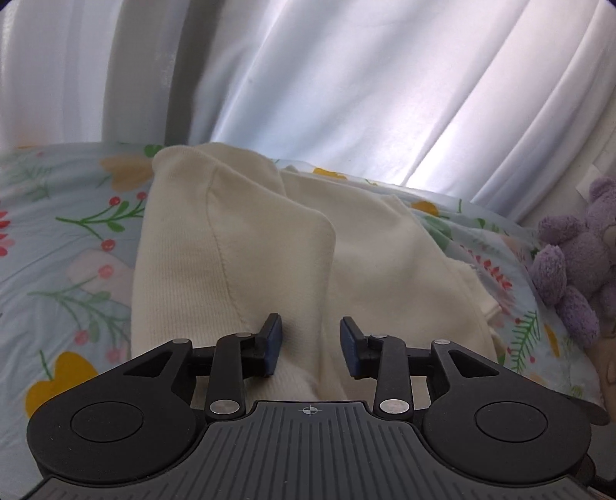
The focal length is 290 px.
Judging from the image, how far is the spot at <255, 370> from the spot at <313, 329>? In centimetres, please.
4.8 cm.
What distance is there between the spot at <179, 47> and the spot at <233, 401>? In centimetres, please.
32.3 cm.
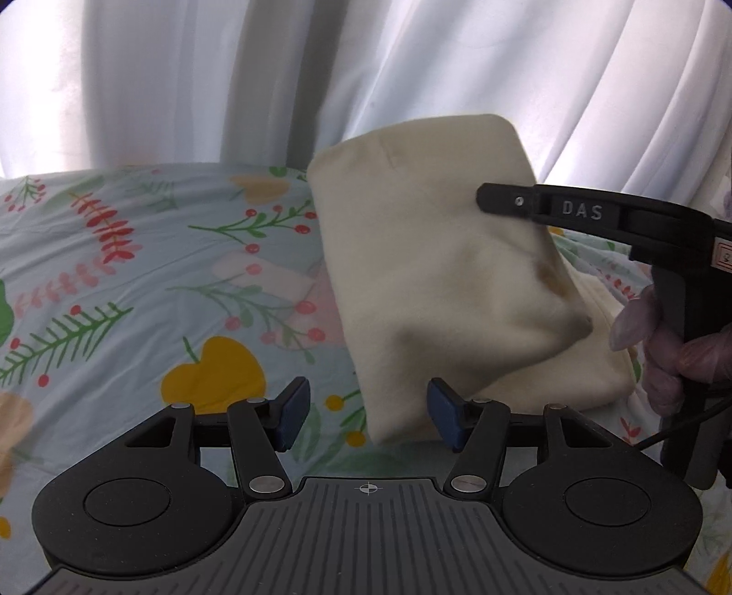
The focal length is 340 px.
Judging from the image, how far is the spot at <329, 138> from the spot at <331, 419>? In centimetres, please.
33.3 cm.
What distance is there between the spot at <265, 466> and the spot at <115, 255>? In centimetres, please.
25.2 cm.
